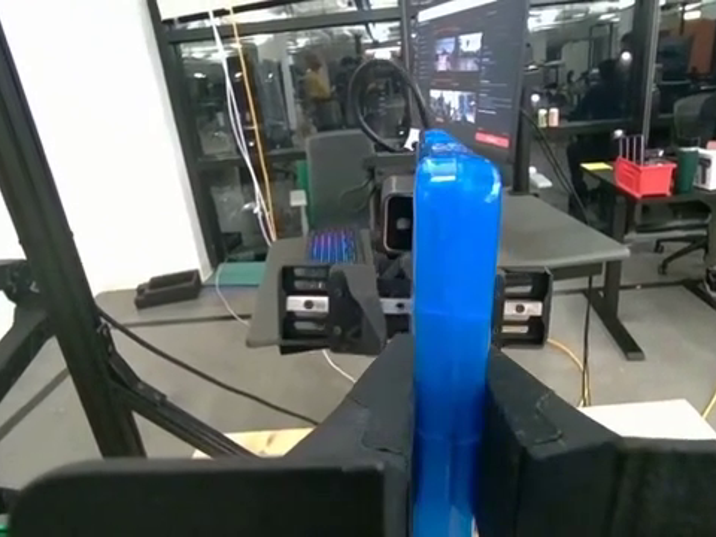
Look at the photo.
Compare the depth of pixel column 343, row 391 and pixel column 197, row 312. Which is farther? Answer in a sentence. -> Of the pair pixel column 343, row 391 and pixel column 197, row 312, the one farther out is pixel column 197, row 312.
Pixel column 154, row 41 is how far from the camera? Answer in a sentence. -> The distance between the lens and pixel column 154, row 41 is 3.29m.
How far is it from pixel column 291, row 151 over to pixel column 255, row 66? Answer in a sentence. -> The segment joining pixel column 291, row 151 and pixel column 255, row 66 has a length of 0.64m.
